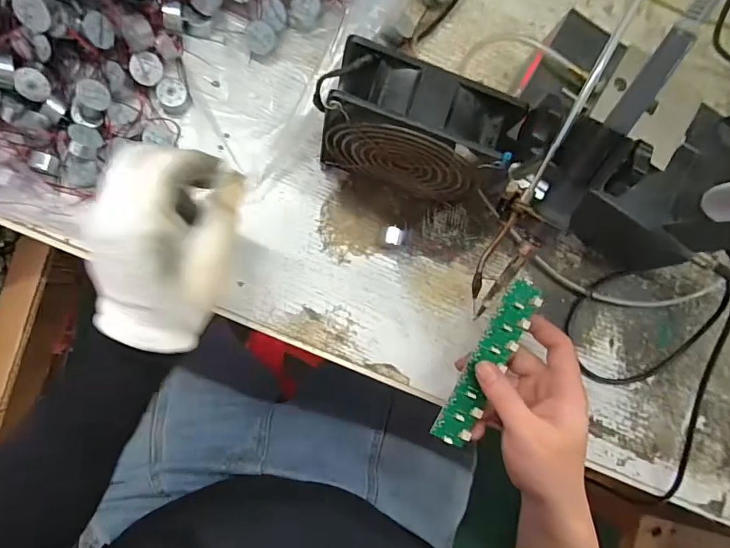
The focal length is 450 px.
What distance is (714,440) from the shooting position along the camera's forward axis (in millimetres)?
409

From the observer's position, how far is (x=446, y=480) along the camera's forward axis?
500 millimetres

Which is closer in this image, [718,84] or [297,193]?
[297,193]

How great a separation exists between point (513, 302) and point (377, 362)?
120 millimetres

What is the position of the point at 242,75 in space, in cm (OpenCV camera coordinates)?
(-10.3, -16.5, 38.6)

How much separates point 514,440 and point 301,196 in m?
0.255

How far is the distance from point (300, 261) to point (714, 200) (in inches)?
12.05

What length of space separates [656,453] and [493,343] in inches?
7.94

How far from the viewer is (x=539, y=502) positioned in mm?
333

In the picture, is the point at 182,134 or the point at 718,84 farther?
the point at 718,84

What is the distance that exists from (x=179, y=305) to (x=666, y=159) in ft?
1.121

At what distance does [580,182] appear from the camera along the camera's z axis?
26.7 cm

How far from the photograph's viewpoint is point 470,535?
23.70 inches

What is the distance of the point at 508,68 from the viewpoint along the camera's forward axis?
1.392 feet

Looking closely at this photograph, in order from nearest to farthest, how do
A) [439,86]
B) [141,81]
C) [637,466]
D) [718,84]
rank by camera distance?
1. [439,86]
2. [141,81]
3. [637,466]
4. [718,84]

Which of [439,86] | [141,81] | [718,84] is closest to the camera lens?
[439,86]

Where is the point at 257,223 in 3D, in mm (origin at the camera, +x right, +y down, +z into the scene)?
(-90, -40, 375)

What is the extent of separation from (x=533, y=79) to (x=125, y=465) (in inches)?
20.65

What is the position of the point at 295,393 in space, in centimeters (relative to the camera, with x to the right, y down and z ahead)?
(-9.3, 16.0, 58.1)

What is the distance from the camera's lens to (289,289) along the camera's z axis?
37.4cm

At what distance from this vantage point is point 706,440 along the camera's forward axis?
40.9 centimetres

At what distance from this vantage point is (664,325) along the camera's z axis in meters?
0.420

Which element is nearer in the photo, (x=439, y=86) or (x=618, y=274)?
(x=439, y=86)
